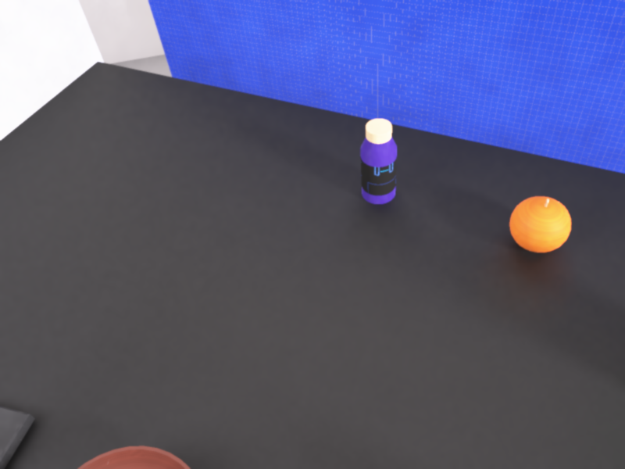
From the lens, the spot at <526, 235> is about 610 millimeters away.
Between the bottle seen at <378, 162> and the spot at <178, 463>, the distance is 387 millimeters.
The camera is separated from the bottle seen at <378, 162> by 660 millimeters.
Along the camera's viewing axis, the spot at <376, 158> is 656 millimeters out.
